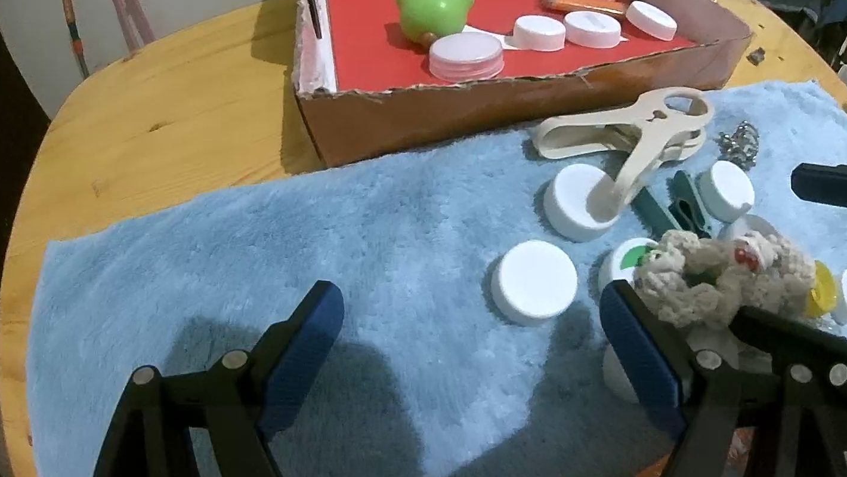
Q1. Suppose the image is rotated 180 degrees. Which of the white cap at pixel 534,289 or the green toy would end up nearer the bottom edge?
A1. The green toy.

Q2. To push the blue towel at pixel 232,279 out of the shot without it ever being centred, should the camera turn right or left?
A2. Right.

